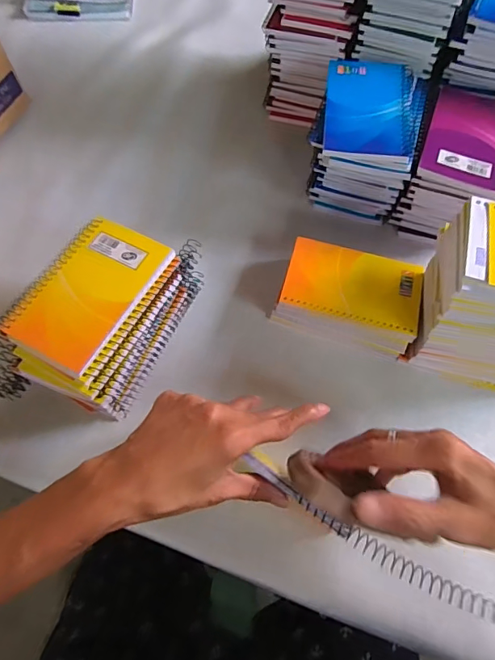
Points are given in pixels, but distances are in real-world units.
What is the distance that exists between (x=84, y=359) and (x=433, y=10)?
0.47 m

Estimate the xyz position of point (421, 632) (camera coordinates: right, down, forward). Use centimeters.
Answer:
(13.3, 22.9, 35.9)

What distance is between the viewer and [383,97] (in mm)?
441

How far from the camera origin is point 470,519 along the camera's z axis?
269 millimetres

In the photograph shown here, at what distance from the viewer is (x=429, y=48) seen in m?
0.46

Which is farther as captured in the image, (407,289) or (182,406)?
(407,289)

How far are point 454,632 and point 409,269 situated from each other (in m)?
0.30

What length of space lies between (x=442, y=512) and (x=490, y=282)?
167 millimetres

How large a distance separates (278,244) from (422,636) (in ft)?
1.25

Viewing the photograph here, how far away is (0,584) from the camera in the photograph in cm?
27.0

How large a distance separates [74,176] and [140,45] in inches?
10.53

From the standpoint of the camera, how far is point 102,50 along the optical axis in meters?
0.66

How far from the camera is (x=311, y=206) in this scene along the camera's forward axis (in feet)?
1.76

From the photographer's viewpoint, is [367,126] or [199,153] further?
[199,153]

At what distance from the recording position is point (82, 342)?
14.09 inches

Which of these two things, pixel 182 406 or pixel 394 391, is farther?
pixel 394 391

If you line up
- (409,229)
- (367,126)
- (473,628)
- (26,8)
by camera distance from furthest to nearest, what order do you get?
(26,8) > (409,229) > (367,126) > (473,628)

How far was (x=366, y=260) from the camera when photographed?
450 mm

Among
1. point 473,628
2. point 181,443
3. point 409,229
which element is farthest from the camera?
point 409,229

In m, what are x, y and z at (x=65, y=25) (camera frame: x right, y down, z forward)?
(-0.282, -0.472, 0.675)

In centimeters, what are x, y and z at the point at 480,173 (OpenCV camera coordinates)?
(22.0, -14.9, 41.6)

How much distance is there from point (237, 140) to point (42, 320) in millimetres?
347

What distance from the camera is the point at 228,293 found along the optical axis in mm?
474
